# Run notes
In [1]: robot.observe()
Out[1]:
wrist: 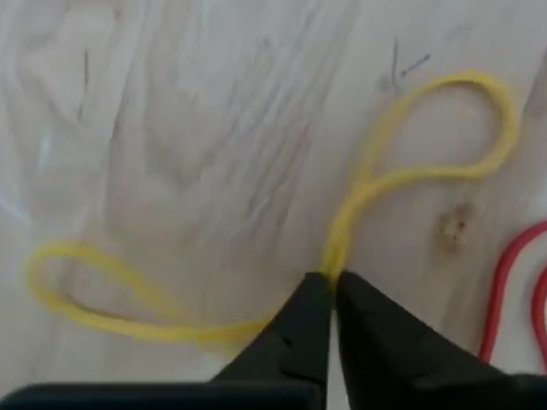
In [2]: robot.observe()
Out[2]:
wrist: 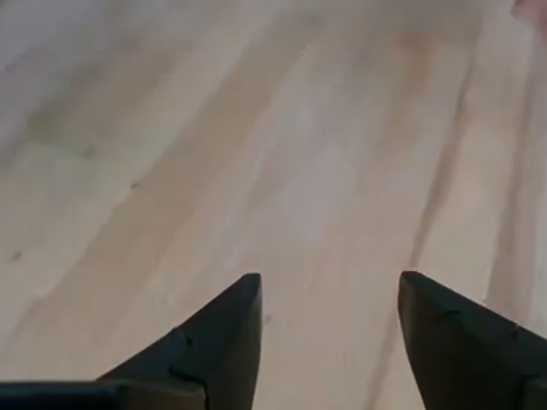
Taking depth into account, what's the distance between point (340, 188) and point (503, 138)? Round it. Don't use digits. thirteen centimetres
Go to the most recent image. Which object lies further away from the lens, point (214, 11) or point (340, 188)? point (214, 11)
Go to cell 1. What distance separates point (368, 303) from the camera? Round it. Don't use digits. eight centimetres
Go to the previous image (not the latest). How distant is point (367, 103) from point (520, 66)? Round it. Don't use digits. four centimetres
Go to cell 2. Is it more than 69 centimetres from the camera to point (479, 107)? nope
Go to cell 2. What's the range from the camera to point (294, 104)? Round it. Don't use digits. thirty-five centimetres
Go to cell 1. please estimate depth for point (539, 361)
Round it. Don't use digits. twelve centimetres
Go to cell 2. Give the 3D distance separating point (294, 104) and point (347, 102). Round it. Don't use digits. four centimetres
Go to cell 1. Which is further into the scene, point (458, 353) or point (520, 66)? point (520, 66)
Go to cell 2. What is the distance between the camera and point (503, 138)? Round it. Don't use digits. thirty-two centimetres
